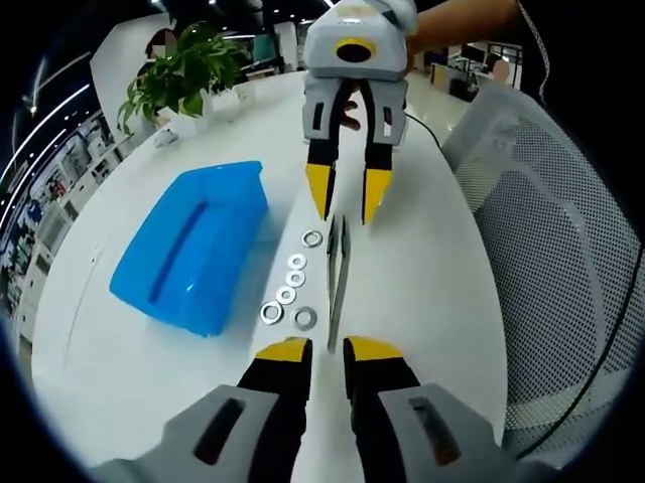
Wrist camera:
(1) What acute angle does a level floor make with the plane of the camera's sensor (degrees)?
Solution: 39
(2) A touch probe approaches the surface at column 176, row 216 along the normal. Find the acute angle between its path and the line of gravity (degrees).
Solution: 83
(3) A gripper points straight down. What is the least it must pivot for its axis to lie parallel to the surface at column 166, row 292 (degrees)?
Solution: 88
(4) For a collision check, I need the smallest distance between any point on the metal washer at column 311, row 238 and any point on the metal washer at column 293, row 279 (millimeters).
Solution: 26
